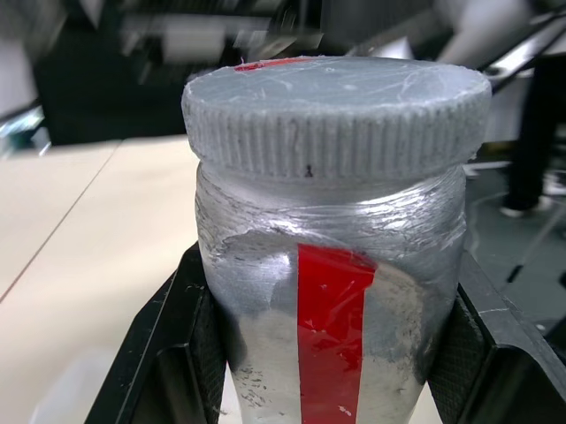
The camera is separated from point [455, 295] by 65 mm.
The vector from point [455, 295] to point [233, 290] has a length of 42 mm.
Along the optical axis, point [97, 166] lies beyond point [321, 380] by 435 mm.
